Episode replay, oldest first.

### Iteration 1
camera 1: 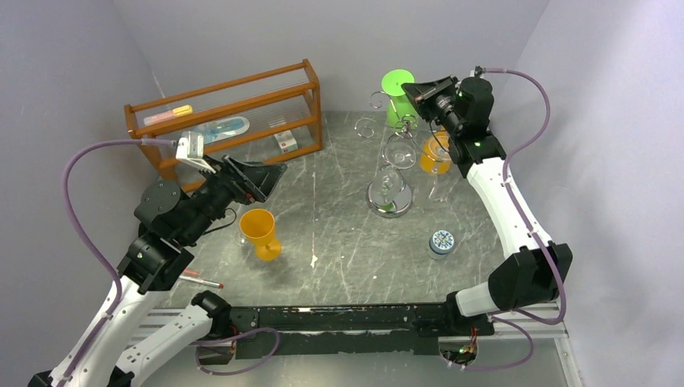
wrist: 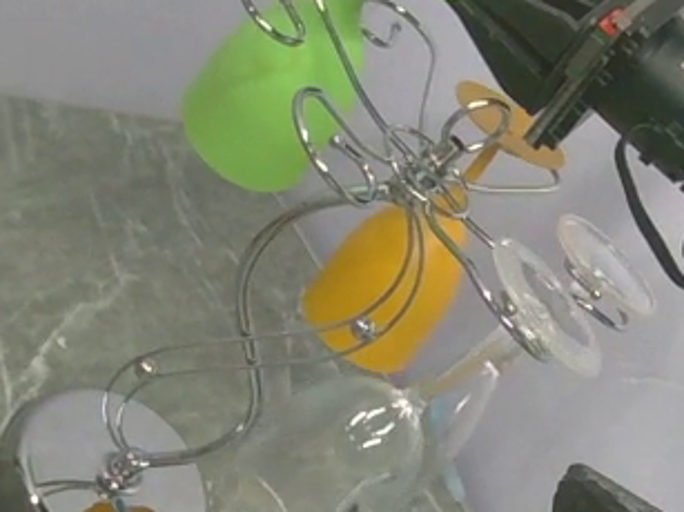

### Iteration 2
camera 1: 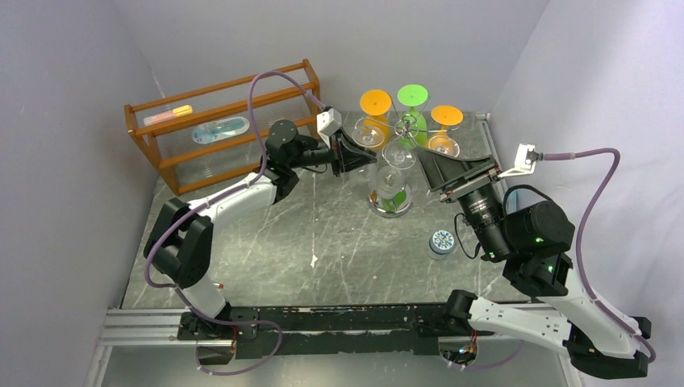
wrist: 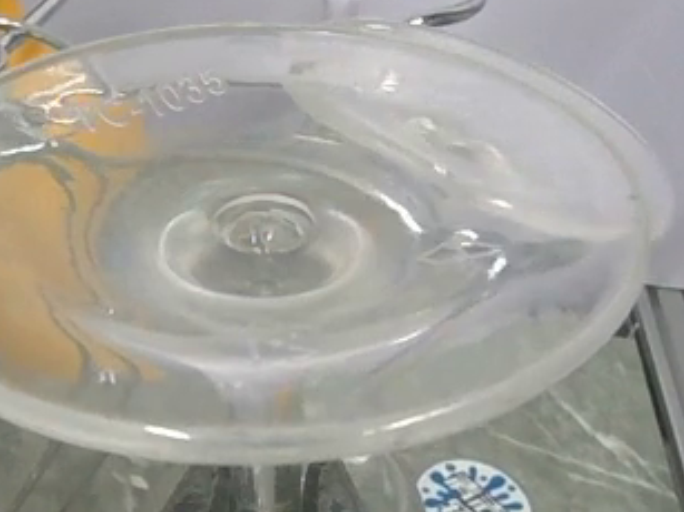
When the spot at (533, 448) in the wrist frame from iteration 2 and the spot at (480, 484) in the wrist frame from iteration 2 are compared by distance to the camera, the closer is the spot at (480, 484) in the wrist frame from iteration 2.
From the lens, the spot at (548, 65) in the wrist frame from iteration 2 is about 63.7 cm away.
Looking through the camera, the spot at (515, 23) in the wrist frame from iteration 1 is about 44.2 cm away.
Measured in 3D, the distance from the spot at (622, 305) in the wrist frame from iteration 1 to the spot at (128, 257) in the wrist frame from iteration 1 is 45.0 cm.
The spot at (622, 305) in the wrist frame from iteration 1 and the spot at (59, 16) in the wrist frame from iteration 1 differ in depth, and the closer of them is the spot at (622, 305) in the wrist frame from iteration 1.
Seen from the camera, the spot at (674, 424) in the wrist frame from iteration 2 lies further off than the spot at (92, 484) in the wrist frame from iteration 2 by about 11.5 cm.
